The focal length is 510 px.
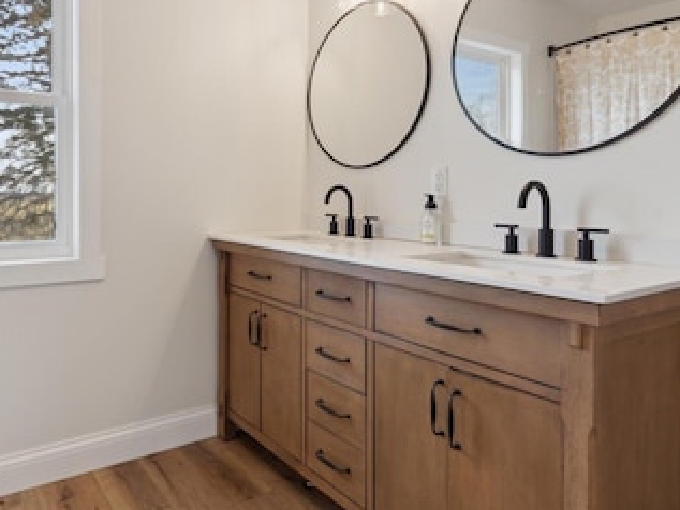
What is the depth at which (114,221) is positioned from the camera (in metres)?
2.04

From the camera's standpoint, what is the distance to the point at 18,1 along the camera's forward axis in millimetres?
1730

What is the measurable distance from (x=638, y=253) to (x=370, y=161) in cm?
107

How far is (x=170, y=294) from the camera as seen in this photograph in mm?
2263

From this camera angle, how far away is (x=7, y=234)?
72.5 inches

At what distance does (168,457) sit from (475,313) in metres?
1.54

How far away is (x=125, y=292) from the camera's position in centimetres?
211

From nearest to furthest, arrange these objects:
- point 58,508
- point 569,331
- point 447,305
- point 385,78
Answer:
point 569,331
point 447,305
point 58,508
point 385,78

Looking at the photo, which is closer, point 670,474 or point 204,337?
point 670,474

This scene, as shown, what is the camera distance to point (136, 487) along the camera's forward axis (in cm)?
201

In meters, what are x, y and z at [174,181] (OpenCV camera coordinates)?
(-0.77, -0.34, 2.21)

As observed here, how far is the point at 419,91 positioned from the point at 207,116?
95 centimetres

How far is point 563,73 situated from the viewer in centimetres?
180

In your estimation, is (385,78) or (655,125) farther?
(385,78)

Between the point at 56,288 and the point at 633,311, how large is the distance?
6.09 ft

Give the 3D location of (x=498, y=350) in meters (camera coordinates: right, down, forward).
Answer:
(0.36, 0.22, 1.41)

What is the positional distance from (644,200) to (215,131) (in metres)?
1.63

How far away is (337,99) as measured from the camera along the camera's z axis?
2512 millimetres

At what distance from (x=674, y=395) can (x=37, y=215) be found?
214cm

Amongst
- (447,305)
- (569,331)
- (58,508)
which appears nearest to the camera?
(569,331)

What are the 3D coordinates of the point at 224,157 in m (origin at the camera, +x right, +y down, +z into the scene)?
(-0.58, -0.48, 2.37)

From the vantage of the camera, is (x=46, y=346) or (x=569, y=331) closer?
(x=569, y=331)

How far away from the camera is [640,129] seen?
1.67 metres
